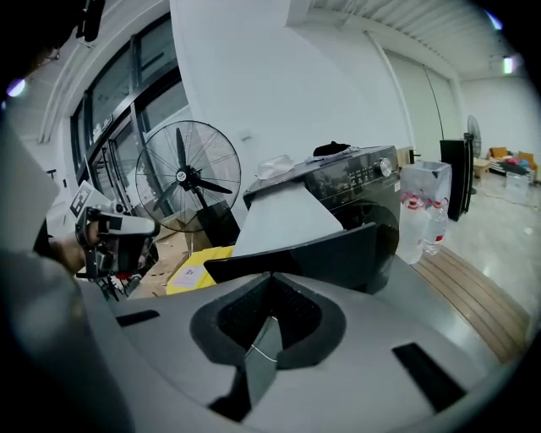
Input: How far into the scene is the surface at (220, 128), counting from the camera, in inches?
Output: I'd estimate 38.4 inches.
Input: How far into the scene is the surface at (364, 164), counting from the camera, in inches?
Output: I'd estimate 13.9 inches.
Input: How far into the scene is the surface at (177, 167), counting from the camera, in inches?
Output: I'd estimate 32.0 inches.
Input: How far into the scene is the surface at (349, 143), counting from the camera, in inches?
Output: I'd estimate 40.2 inches.
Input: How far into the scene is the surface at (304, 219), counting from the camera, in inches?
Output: I'd estimate 8.7 inches.
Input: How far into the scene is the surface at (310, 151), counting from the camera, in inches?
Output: I'd estimate 41.6 inches.
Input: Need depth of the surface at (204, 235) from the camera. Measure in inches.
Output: Approximately 52.8 inches.
